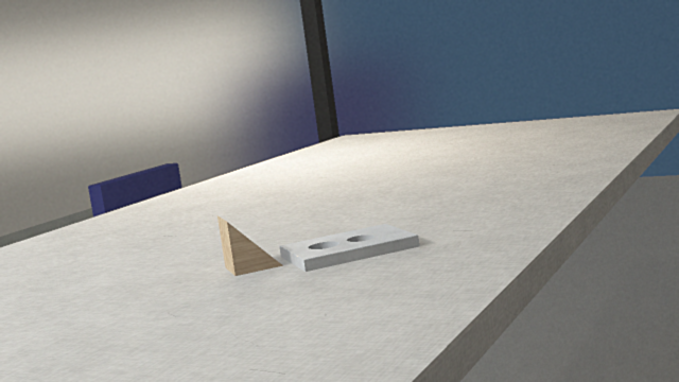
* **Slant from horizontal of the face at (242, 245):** 90 deg
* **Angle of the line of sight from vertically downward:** 81 deg
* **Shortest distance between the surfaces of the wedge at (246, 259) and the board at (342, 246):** 0.8cm
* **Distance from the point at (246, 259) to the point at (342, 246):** 8.9cm
